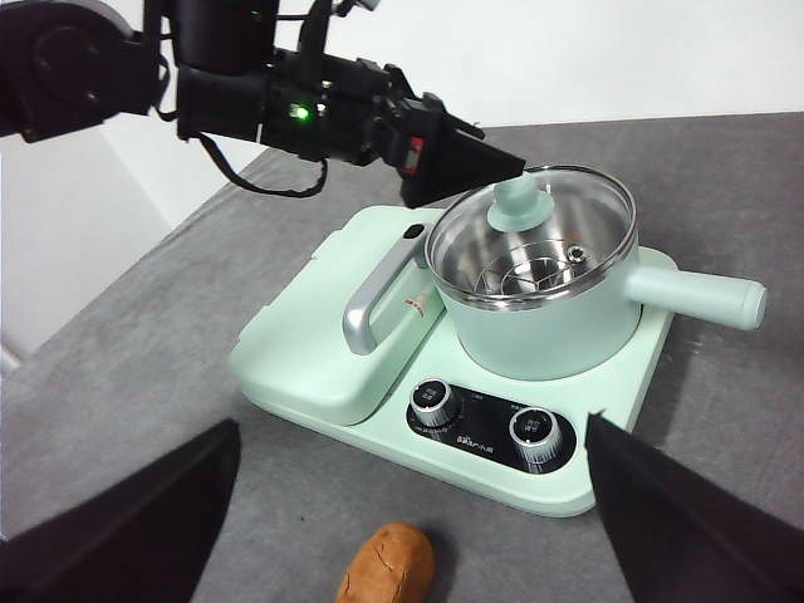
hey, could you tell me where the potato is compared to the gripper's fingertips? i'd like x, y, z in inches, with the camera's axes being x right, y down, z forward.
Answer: -0.7, 5.9, 10.1
